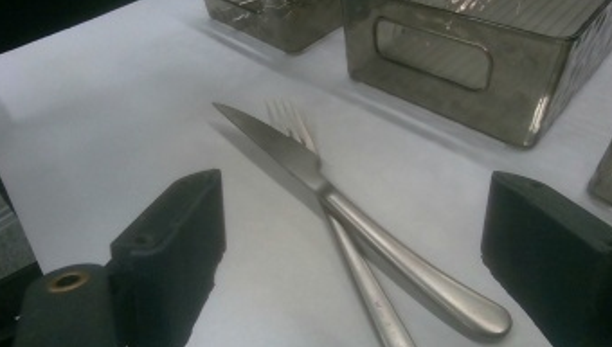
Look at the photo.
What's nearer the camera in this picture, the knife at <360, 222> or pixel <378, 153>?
knife at <360, 222>
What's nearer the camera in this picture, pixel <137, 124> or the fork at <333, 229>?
fork at <333, 229>
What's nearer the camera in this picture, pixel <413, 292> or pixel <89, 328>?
pixel <89, 328>
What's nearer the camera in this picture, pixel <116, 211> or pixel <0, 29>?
pixel <116, 211>
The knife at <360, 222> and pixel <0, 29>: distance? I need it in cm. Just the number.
113.0
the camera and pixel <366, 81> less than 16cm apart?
no
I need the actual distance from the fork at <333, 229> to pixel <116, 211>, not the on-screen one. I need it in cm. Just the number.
14.4
